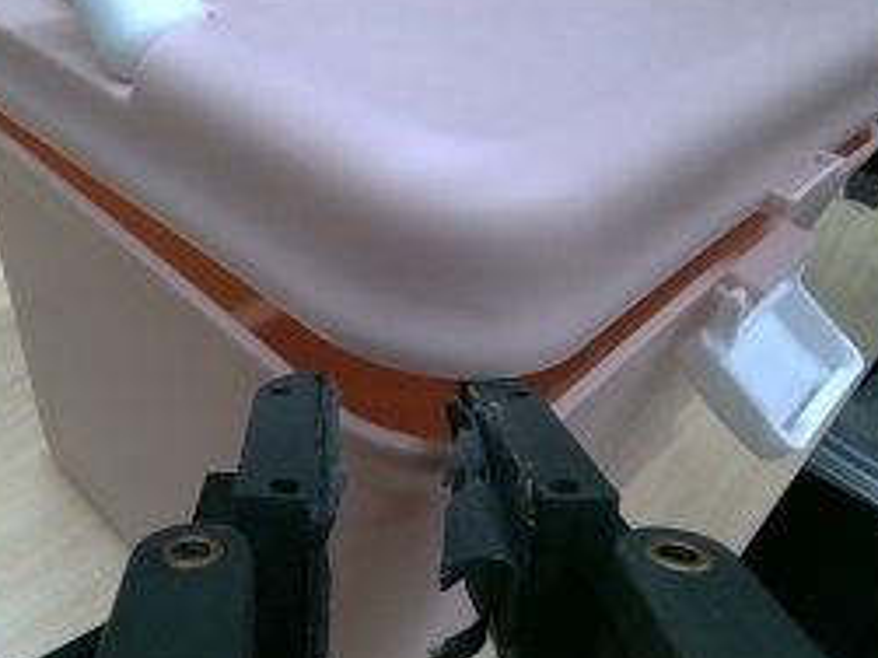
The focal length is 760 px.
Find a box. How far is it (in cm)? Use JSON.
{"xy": [414, 183], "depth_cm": 8.8}
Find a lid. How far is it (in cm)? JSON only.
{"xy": [449, 152], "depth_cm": 8.9}
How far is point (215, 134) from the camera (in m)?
0.099
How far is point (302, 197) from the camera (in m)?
0.094
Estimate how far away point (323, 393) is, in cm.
9.9
